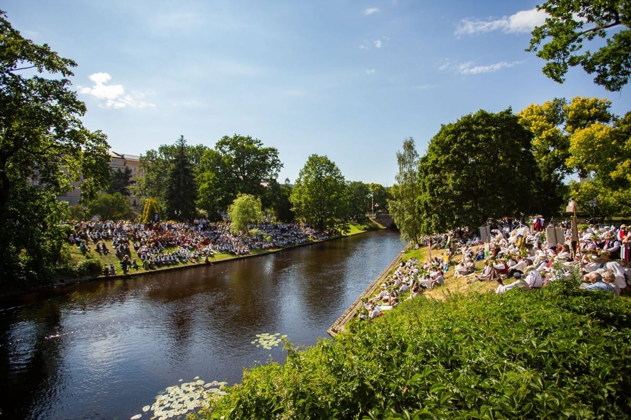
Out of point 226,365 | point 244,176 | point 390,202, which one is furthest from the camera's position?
point 244,176

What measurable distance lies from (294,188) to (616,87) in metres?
58.7

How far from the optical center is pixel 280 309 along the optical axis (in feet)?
66.6

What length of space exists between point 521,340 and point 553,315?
157 centimetres

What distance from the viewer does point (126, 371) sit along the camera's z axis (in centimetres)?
1303

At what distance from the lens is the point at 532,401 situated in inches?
146

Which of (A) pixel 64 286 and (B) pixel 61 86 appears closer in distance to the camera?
(B) pixel 61 86

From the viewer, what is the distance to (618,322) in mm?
6203

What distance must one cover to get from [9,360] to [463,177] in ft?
96.3

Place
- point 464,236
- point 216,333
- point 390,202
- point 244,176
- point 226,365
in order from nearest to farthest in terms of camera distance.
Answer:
point 226,365 < point 216,333 < point 464,236 < point 390,202 < point 244,176

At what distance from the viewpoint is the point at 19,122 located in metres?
16.9

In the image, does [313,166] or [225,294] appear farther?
[313,166]

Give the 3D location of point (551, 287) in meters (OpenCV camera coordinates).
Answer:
(6.08, 1.99, 8.48)

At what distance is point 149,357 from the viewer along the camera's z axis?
14.2m

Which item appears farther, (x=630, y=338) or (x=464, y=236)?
(x=464, y=236)

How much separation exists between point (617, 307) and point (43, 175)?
25.6 m

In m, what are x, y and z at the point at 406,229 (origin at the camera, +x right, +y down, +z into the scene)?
(10.07, 2.21, 36.41)

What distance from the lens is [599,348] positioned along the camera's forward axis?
15.4 feet

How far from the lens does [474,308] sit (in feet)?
28.9

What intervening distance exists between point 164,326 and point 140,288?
8590mm

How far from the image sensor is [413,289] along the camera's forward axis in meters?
17.3

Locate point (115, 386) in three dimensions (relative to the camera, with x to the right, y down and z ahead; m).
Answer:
(-7.31, 6.43, 12.04)

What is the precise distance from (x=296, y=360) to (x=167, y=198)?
49782 mm
